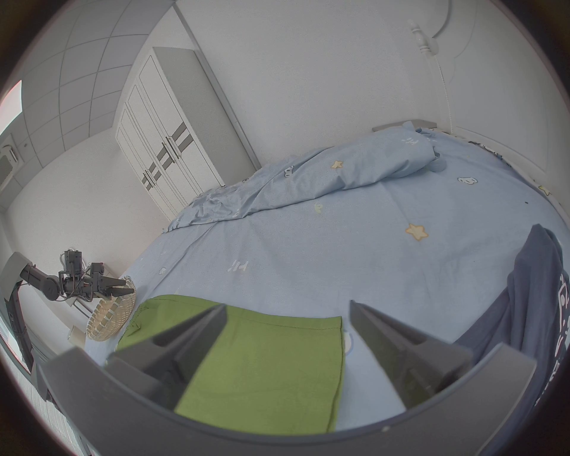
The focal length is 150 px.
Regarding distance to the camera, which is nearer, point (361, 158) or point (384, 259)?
point (384, 259)

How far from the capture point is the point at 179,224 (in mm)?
860

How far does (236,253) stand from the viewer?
35.3 centimetres

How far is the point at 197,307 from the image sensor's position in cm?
23.9

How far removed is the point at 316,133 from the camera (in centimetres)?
117.5

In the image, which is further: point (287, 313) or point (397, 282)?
point (287, 313)

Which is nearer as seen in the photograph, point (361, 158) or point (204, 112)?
point (361, 158)

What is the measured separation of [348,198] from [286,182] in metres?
0.205

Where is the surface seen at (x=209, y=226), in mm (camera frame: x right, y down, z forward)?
(-313, -6, 605)

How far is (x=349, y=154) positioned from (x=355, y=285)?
1.201 feet

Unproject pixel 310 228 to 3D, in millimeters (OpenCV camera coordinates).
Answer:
(55, 1, 313)

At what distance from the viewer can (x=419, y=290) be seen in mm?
131

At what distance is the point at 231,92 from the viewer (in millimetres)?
1124

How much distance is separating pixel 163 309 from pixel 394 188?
0.588m

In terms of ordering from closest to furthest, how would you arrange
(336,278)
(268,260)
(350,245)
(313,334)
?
1. (313,334)
2. (336,278)
3. (350,245)
4. (268,260)

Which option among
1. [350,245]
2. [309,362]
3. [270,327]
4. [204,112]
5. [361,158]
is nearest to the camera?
[309,362]

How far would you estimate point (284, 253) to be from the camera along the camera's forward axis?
0.940 ft

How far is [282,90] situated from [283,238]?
1.372m

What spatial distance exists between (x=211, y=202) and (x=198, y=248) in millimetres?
300

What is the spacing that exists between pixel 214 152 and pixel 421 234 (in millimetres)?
1400

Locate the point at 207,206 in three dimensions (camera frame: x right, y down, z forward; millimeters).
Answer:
(-380, -107, 707)

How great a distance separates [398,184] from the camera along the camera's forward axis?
11.76 inches

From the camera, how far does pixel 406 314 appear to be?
0.396 ft
